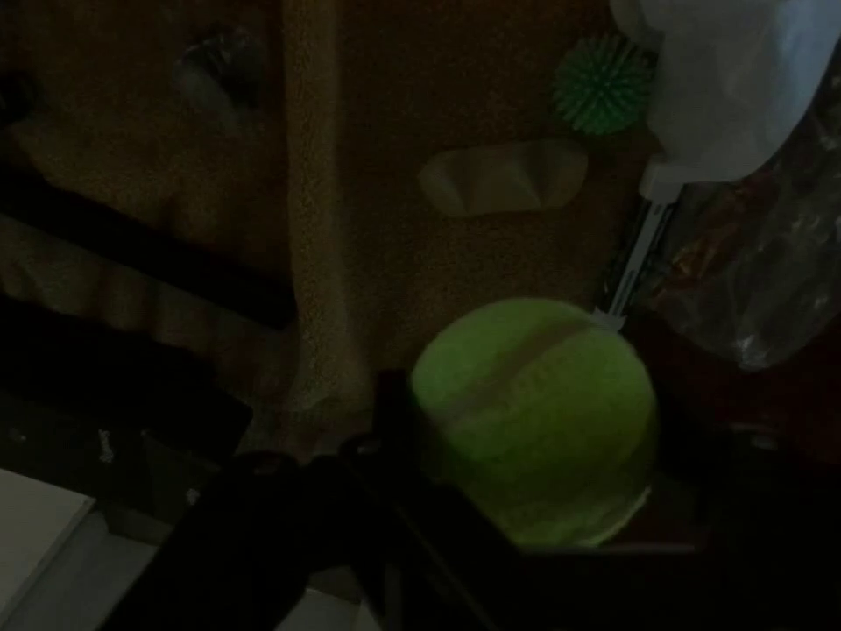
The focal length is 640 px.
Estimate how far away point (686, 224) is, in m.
0.29
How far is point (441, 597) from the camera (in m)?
0.09
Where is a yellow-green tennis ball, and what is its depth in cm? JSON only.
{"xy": [529, 378], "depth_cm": 13.6}
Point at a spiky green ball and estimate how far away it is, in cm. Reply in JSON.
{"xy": [603, 77], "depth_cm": 24.8}
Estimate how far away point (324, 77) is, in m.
0.28
